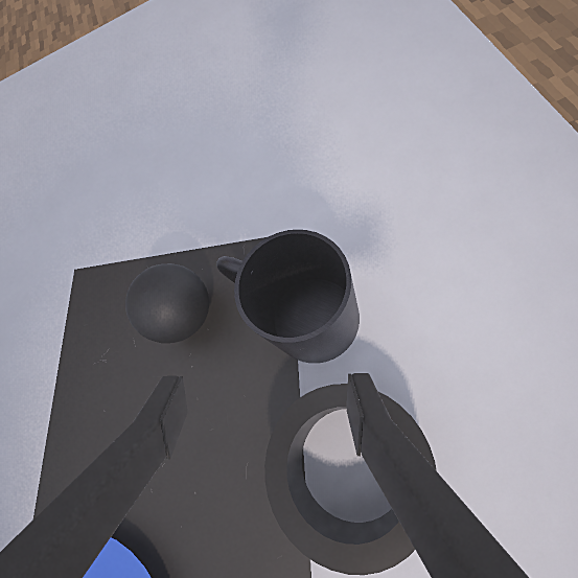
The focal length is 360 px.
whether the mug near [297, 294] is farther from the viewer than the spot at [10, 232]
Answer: No.
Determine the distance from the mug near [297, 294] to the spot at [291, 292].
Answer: They're about 0.6 cm apart.
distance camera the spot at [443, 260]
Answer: Approximately 30.1 cm.
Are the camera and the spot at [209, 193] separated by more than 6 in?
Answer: Yes.
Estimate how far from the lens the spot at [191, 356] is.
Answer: 32.5 cm, roughly.
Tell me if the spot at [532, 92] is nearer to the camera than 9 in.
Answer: No.
